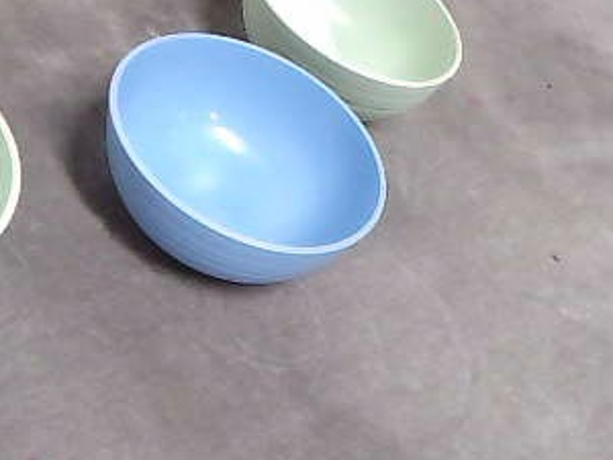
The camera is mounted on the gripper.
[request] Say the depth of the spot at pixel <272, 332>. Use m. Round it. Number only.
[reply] 0.43
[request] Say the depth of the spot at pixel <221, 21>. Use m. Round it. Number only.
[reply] 0.59
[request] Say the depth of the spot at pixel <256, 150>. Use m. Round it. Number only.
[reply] 0.49
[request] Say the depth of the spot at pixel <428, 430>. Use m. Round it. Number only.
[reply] 0.43
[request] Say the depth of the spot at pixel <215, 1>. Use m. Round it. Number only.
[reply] 0.60
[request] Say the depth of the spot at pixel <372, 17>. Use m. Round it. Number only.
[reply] 0.62
